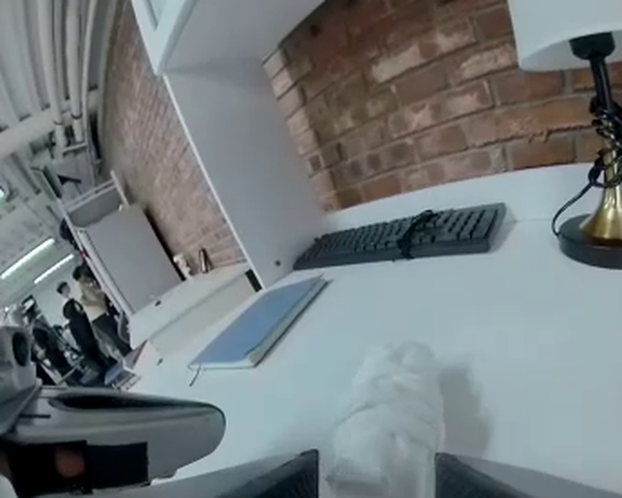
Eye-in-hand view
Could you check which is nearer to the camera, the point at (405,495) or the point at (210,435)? point at (405,495)
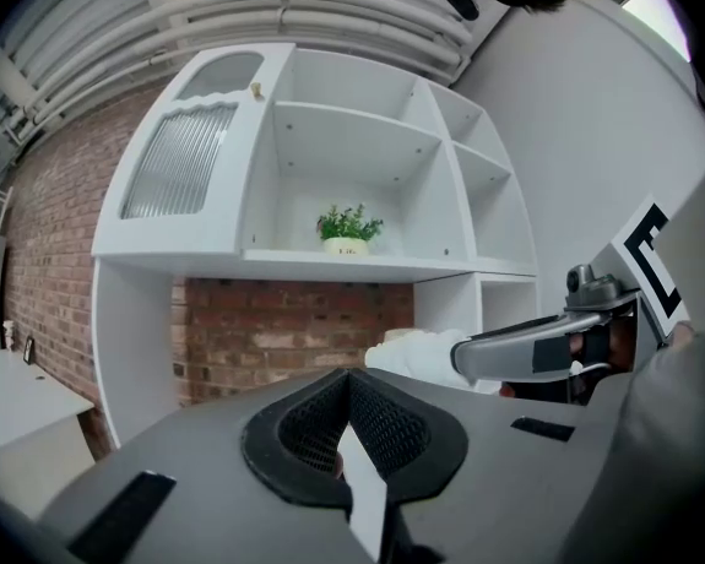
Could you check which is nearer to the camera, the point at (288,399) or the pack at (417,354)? point at (288,399)
